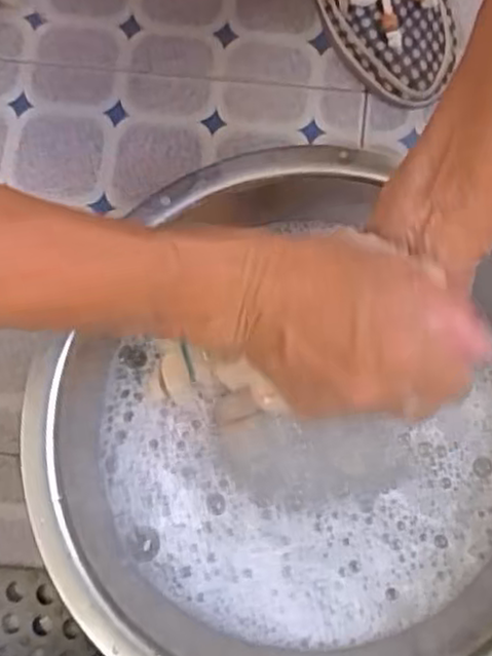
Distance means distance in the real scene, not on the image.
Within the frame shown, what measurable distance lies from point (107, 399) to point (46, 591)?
0.135m

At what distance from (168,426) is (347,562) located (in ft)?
0.464

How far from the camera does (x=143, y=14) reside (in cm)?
57.5

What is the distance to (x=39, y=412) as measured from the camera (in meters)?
0.422

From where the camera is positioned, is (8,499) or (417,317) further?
(8,499)

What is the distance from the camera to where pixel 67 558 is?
0.400 m

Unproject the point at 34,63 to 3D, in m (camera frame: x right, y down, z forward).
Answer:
(-0.162, -0.204, 0.572)

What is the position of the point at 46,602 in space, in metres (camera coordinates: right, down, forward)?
(-0.130, 0.181, 0.481)

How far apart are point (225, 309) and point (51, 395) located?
5.99 inches

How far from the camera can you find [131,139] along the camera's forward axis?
555 millimetres

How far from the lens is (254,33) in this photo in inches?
22.21

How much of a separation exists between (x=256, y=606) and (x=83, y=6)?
0.468 meters

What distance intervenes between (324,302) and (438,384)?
0.065 m

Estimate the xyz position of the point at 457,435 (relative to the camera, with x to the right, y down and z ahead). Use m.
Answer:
(0.138, 0.070, 0.459)

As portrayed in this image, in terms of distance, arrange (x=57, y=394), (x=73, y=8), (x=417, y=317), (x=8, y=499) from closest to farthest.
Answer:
1. (x=417, y=317)
2. (x=57, y=394)
3. (x=8, y=499)
4. (x=73, y=8)

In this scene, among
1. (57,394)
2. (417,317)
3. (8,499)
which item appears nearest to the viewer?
(417,317)

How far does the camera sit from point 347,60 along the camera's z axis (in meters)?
0.547

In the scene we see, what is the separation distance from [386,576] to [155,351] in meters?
0.205

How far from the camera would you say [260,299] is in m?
0.321

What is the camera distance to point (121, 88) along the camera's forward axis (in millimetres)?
564

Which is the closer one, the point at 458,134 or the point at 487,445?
the point at 458,134

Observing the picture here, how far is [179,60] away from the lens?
566mm

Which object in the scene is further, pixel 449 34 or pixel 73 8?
pixel 73 8
